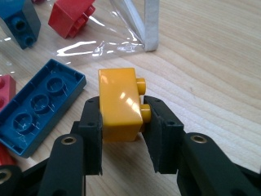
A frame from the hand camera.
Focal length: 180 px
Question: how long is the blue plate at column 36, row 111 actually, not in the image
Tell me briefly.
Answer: Around 2.5 inches, longest side.

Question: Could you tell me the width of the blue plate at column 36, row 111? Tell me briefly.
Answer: 1.3 inches

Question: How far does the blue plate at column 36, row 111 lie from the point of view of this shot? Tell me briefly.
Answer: Roughly 4.5 inches from the viewpoint.

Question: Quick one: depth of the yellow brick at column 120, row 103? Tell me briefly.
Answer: Depth: 3.2 inches.

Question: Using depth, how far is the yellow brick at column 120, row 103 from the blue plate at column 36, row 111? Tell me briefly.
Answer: approx 2.4 inches

